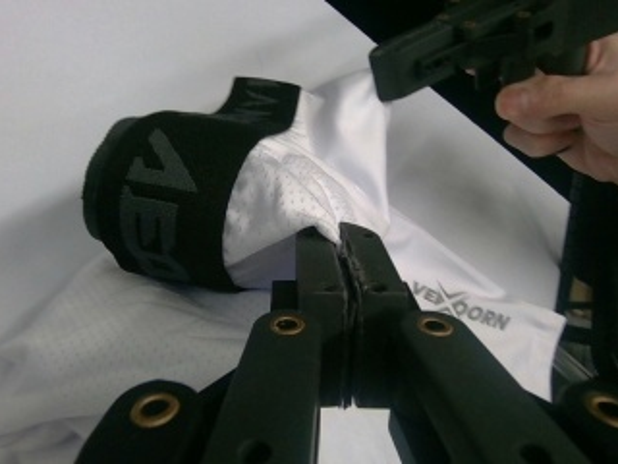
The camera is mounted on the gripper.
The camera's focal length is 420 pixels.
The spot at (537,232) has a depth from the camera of 35.1 cm.
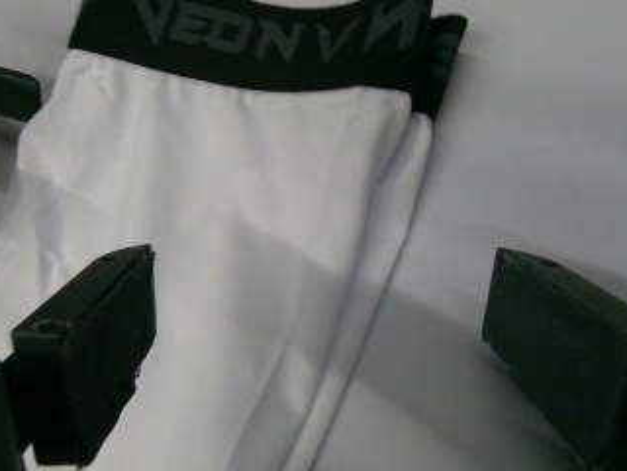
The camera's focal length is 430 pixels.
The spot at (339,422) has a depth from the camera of 11.4 cm.
